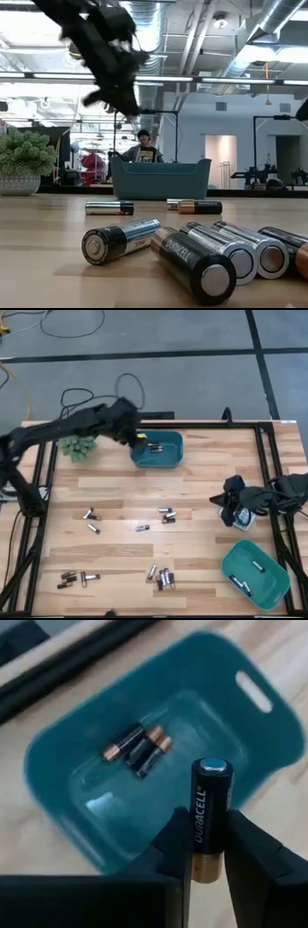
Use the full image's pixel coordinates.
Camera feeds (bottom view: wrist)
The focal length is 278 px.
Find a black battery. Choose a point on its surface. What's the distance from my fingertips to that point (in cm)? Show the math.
Where the fingertips would meet: pixel (209, 826), depth ≈ 11.0 cm
Black battery: pixel (207, 803), depth ≈ 9.1 cm
Ahead = object depth - fingertip depth = 9.1 - 11.0 = -1.9 cm
Right of the fingertips ≈ -0.2 cm
Down from the fingertips ≈ -1.1 cm
Straight-line distance = √(ahead² + right² + down²) = √((-1.9)² + (-0.2)² + (-1.1)²) = 2.2 cm
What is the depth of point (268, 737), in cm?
27.6
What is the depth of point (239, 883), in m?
0.082
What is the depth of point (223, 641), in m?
0.238
